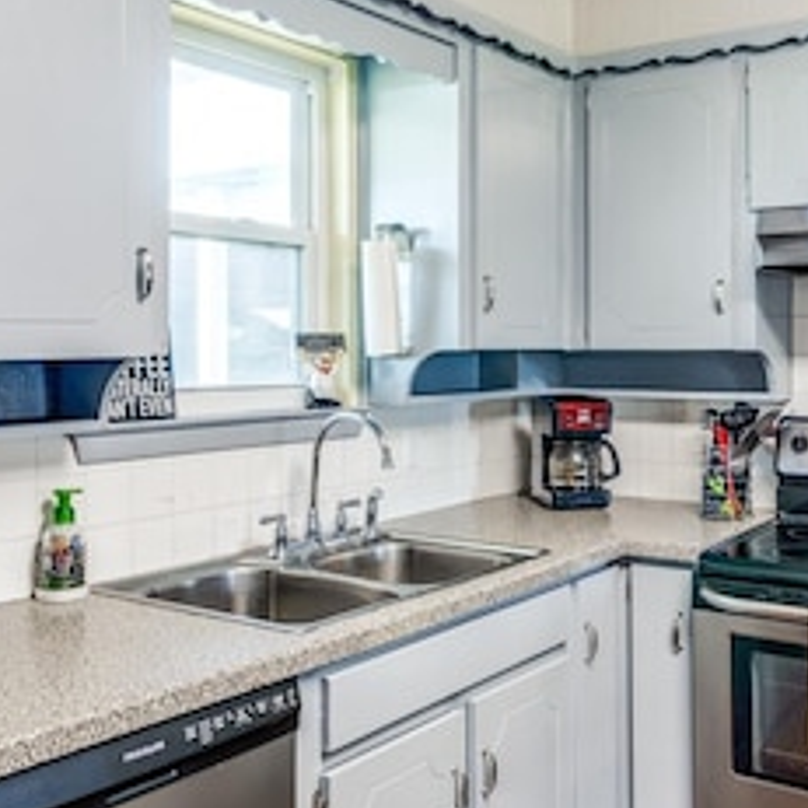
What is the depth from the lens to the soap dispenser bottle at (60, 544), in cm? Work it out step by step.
Opposite edges: (60, 486), (60, 600)
Real size across the view ≈ 20.2 cm
Apparent size = 600 − 486 = 114 px
Focal length ≈ 1120 px
Depth = focal length × real size / apparent size = 1120 × 20.2 / 114 = 198.5 cm
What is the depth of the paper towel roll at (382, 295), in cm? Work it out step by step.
Opposite edges: (385, 234), (387, 356)
Real size across the view ≈ 29.0 cm
Apparent size = √((387 − 385)² + (356 − 234)²) = 122 px
Depth = focal length × real size / apparent size = 1120 × 29.0 / 122 = 266.2 cm
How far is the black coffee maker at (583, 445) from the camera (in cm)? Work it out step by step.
Opposite edges: (577, 395), (577, 509)
Real size across the view ≈ 31.7 cm
Apparent size = 509 − 395 = 114 px
Depth = focal length × real size / apparent size = 1120 × 31.7 / 114 = 311.4 cm
